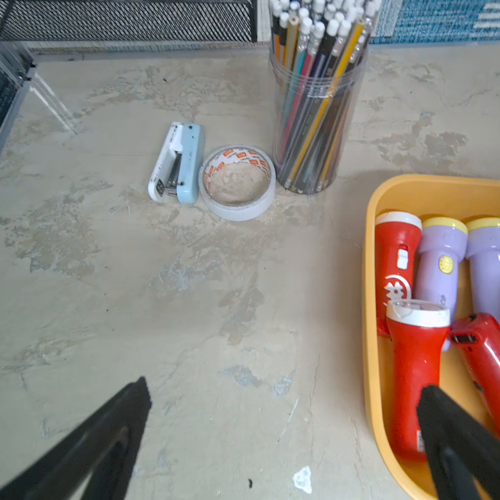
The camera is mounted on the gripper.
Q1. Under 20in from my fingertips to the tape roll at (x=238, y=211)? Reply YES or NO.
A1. YES

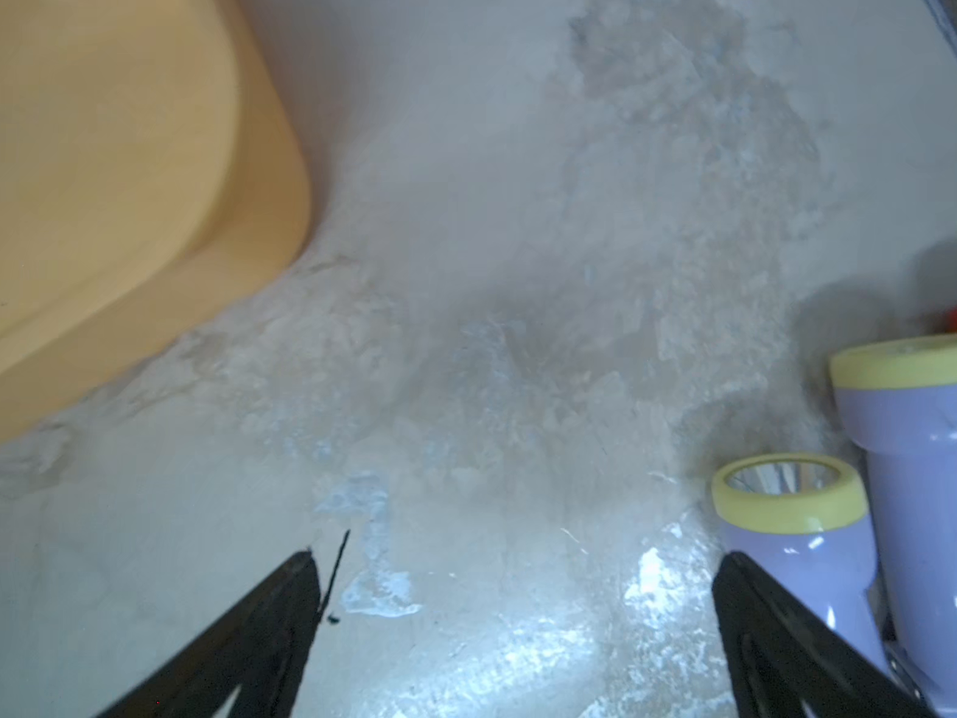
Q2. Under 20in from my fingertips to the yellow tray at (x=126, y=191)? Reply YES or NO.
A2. YES

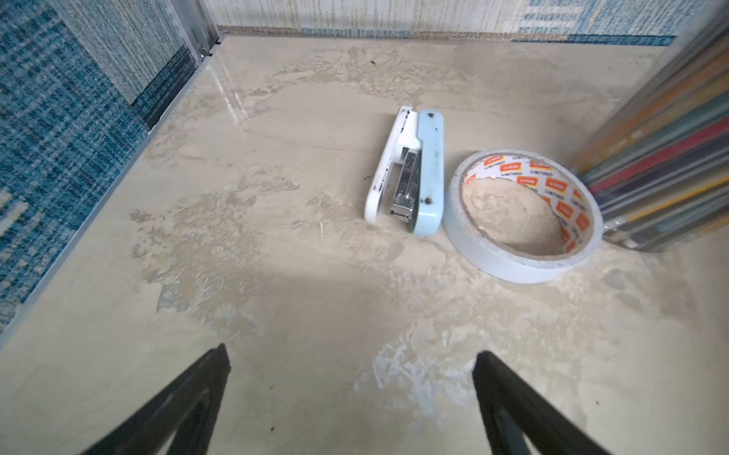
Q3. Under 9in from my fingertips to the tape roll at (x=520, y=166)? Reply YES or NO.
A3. YES

